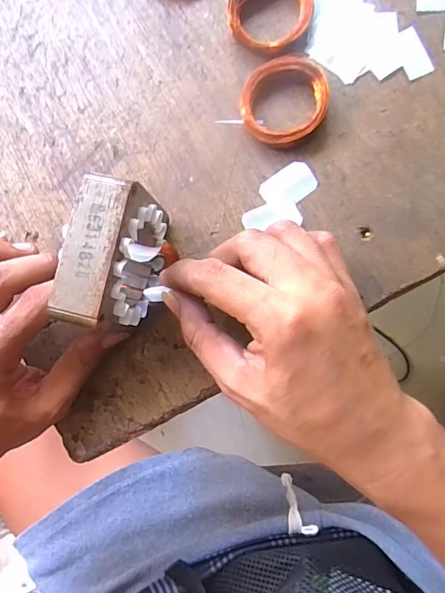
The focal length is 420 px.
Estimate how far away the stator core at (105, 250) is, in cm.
22.6
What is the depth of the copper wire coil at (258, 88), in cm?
25.5
